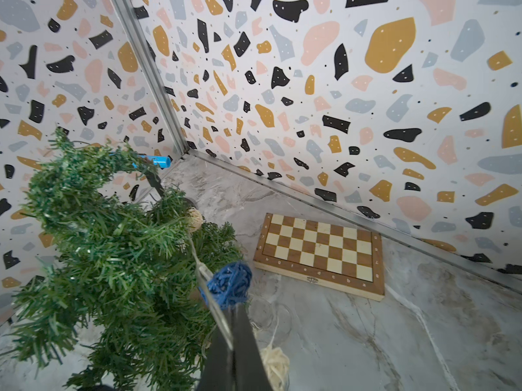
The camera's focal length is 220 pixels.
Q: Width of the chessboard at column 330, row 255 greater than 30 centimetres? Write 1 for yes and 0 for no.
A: 0
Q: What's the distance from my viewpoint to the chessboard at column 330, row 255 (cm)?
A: around 43.9 centimetres
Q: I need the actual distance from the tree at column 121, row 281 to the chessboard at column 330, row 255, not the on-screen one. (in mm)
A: around 387 millimetres
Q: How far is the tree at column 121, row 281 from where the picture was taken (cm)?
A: around 18.5 centimetres
